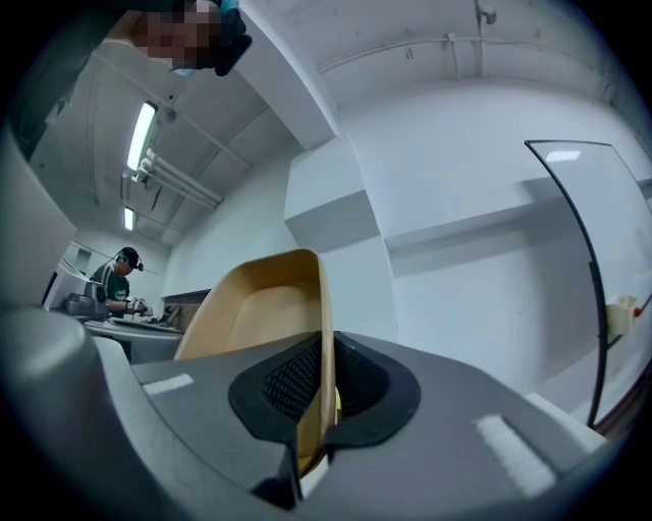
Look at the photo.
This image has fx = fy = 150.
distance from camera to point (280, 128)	1472mm
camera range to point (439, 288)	599mm
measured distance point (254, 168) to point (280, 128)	653mm
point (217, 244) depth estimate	1604mm
